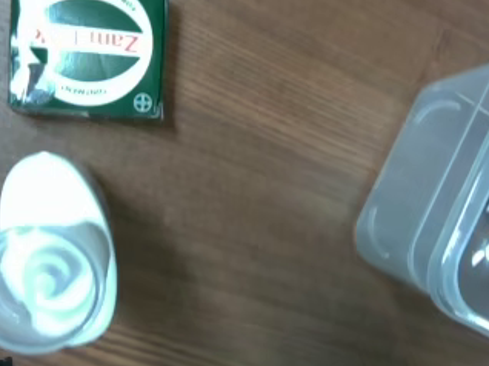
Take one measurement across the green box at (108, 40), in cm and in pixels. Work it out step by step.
True size ~ 6.3 cm
Endpoints: (11, 35), (164, 43)
Apparent size = sqrt((164 - 11)**2 + (43 - 35)**2) = 153 px
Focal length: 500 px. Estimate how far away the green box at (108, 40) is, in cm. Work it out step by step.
Depth = focal length * true size / apparent size = 500 * 6.3 / 153 = 20.6 cm
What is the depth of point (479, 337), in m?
0.308
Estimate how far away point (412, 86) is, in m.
0.284
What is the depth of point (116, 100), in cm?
21.6
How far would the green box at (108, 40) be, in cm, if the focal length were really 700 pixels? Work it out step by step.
Depth = focal length * true size / apparent size = 700 * 6.3 / 153 = 28.8 cm
